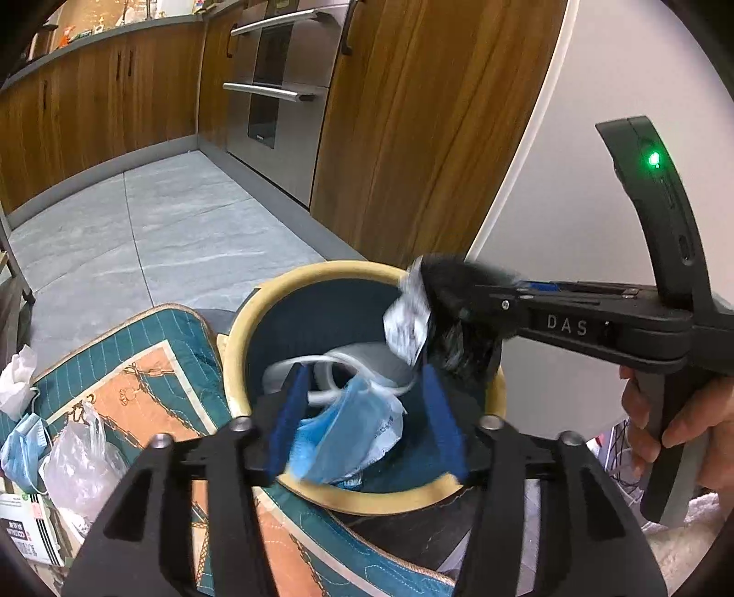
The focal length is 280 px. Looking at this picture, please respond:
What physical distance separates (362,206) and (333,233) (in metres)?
0.127

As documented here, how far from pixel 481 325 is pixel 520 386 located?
219 mm

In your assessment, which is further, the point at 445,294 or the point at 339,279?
the point at 339,279

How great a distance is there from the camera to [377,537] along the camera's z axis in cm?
32.2

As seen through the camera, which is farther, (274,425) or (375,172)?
(375,172)

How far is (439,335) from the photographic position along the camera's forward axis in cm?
20.1

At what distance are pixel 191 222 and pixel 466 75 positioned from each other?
83.1 cm

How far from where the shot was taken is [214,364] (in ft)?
0.808

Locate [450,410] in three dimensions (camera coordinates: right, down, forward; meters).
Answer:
(0.029, 0.036, 0.085)

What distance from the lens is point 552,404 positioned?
0.299 m

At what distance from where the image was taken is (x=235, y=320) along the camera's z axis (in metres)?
0.234

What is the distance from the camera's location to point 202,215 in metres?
0.779

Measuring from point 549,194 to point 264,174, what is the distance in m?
0.801

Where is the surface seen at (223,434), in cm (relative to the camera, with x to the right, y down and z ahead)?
(-4.1, 3.9, 7.0)

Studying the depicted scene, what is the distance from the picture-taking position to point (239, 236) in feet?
2.427

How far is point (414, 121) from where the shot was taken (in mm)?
390

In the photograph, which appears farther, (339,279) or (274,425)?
(339,279)
